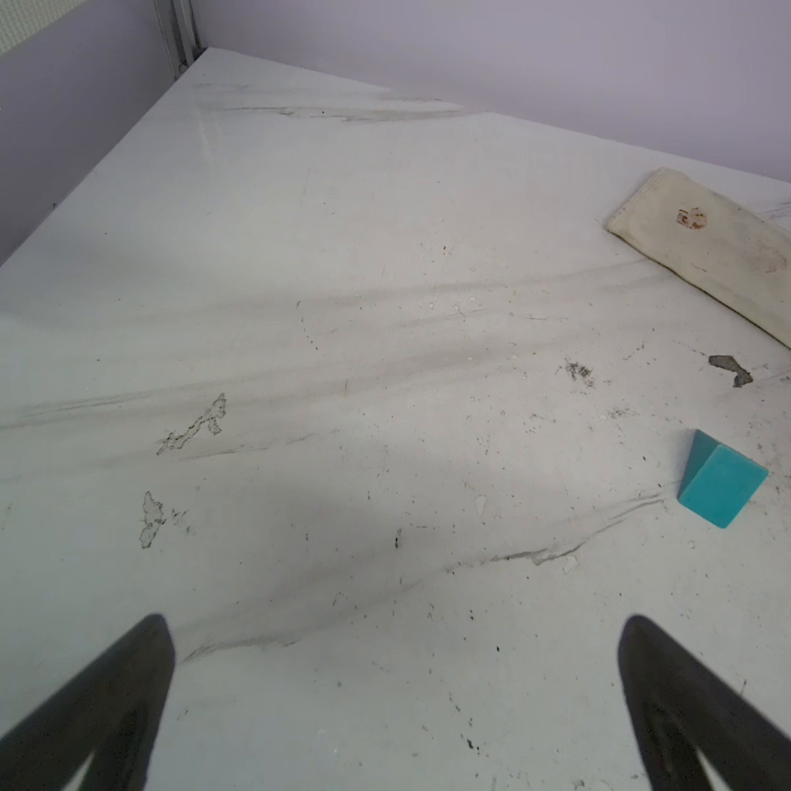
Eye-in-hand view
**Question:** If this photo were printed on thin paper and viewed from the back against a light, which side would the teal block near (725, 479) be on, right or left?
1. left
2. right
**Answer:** 1

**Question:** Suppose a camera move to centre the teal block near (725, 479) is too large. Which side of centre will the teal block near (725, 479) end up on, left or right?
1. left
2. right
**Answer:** 1

